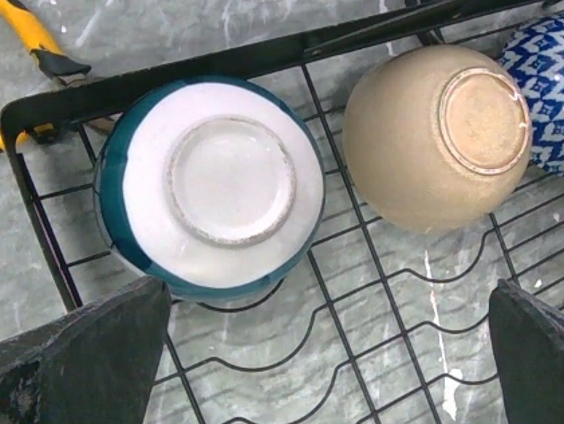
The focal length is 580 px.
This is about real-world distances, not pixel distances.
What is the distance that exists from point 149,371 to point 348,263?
0.234m

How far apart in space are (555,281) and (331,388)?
0.616 feet

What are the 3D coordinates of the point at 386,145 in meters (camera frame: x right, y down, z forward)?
(0.057, -0.035, 0.307)

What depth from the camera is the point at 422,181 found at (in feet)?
0.987

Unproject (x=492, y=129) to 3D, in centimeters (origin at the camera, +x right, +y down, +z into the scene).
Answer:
(11.3, -4.4, 30.0)

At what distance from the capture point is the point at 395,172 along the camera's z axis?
0.307m

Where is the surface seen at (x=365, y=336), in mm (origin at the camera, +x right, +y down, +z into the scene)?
(53, 78, 361)

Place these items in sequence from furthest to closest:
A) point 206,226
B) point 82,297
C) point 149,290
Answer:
1. point 82,297
2. point 206,226
3. point 149,290

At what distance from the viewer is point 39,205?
293mm

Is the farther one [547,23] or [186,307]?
[547,23]

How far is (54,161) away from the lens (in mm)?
323

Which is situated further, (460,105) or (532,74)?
(532,74)

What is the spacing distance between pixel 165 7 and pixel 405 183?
174 mm

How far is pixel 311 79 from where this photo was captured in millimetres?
367

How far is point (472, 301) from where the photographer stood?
386 millimetres

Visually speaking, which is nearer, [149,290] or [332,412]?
[149,290]

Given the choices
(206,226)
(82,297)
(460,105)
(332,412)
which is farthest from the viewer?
(332,412)

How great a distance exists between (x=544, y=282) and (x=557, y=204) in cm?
6.0

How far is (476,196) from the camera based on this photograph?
306mm

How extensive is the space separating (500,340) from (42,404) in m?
0.096

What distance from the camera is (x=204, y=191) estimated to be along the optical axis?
0.253 m

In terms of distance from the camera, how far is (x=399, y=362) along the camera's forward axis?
0.366m

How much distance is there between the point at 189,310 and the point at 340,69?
17.8 cm
